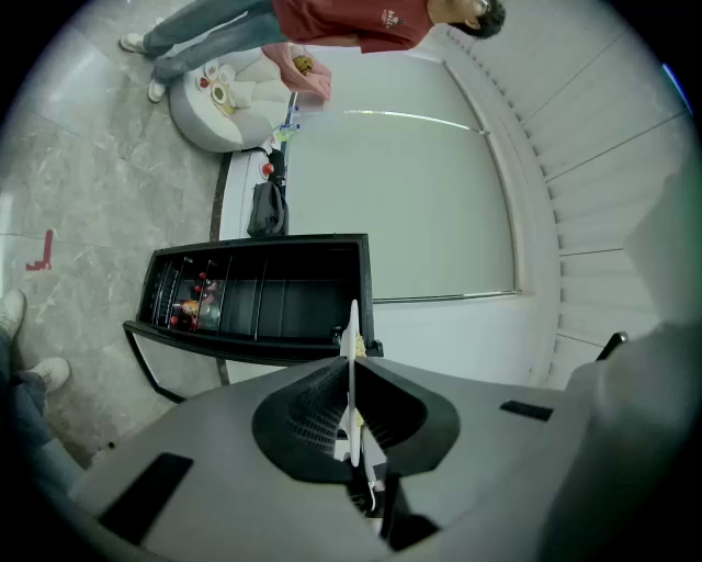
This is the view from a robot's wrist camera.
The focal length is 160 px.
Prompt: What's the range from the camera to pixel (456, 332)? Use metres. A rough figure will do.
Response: 0.99

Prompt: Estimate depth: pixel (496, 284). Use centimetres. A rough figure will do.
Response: 119

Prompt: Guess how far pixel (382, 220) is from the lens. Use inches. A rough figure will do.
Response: 46

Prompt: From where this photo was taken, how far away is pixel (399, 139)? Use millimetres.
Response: 1172

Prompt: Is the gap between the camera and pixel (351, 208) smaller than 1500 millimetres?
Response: yes

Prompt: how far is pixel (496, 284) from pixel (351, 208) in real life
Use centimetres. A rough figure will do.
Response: 140

